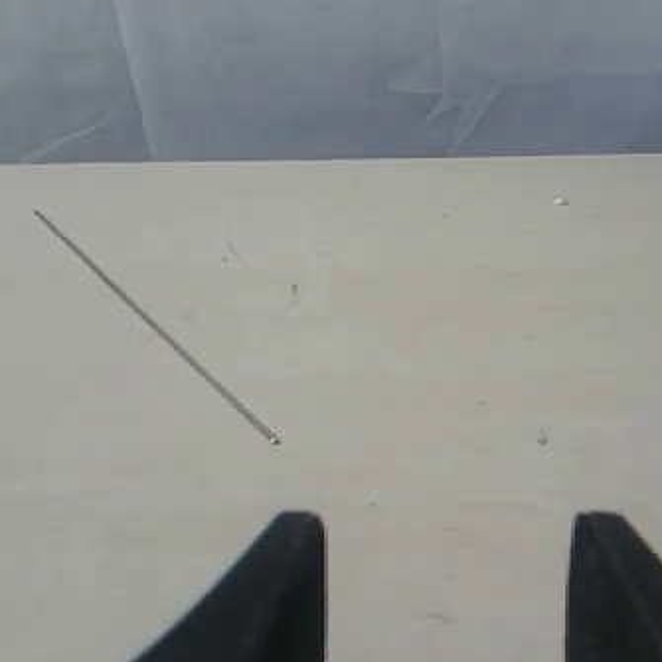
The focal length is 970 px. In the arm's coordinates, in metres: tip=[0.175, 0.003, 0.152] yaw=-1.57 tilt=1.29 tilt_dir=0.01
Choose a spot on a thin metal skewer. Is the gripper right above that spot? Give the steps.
Thin metal skewer: at (224, 392)
Where the gripper would land: below the image
Offset right in the image: about -0.109 m
Offset up in the image: about 0.267 m
Image right, in the arm's axes = (cos(yaw), sin(yaw)) = (cos(-1.57), sin(-1.57)) = (0.001, -1.000)
Image up, in the arm's axes = (-sin(yaw), cos(yaw)) = (1.000, 0.001)
Move = offset right * image right + offset up * image up = -0.109 * (0.001, -1.000) + 0.267 * (1.000, 0.001) = (0.267, 0.109) m
Target = tip + move = (0.175, 0.003) + (0.267, 0.109) = (0.442, 0.112) m
Length of the move = sqrt(0.267^2 + 0.109^2) = 0.288 m
Lined up (within 0.02 m)? 0.288 >= 0.02, so no
